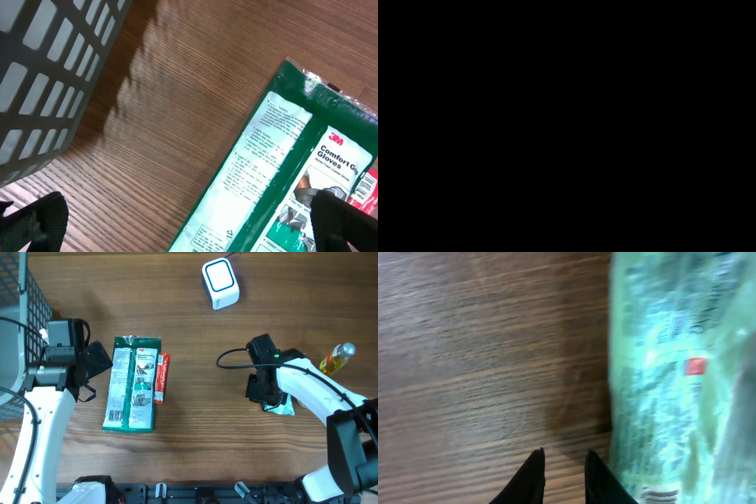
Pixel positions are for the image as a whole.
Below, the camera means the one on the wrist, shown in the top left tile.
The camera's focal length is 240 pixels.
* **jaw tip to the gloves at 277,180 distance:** 6.8 in
